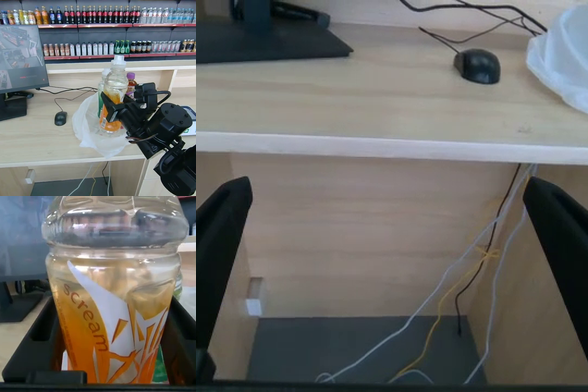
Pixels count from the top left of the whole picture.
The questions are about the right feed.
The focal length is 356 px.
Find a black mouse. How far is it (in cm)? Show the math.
Position in the image: (477, 65)
Edges: (454, 66), (500, 66)
Size in the image = 500 − 454 = 46 px
Real size ≈ 6.0 cm
Depth = focal length × real size / size in the image = 356 × 6.0 / 46 = 46.4 cm
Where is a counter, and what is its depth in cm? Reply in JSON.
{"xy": [343, 98], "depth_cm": 38.0}
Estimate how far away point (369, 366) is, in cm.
112.8
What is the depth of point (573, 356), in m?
0.75
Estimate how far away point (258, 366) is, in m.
1.11
